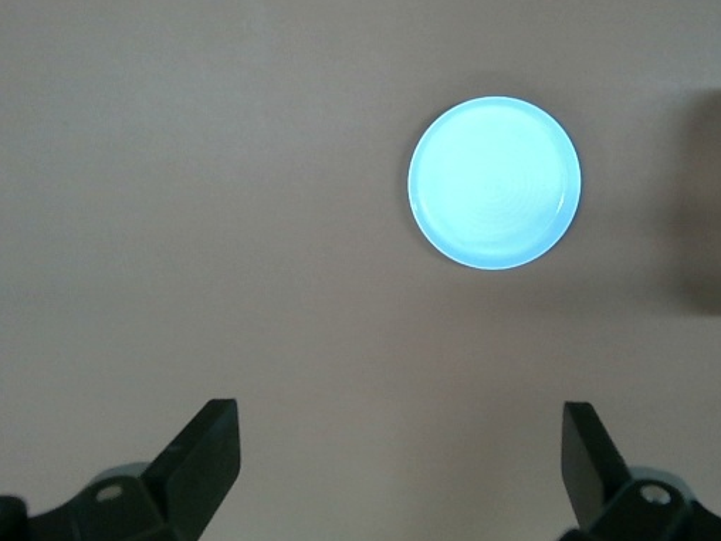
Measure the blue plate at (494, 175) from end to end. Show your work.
Physical size ≈ 18.6 cm
Edge pixels: (433, 244), (555, 122)
Apparent size = √((555 - 433)² + (244 - 122)²) = 173 px
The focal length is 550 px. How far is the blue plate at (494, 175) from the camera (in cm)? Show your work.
Depth = focal length · physical size / apparent size = 550 · 18.6 / 173 = 59.1 cm
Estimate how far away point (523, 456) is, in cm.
65.5
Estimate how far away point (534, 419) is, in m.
0.649
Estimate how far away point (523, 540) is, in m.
0.669
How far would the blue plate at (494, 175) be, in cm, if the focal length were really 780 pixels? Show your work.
Depth = focal length · physical size / apparent size = 780 · 18.6 / 173 = 83.9 cm
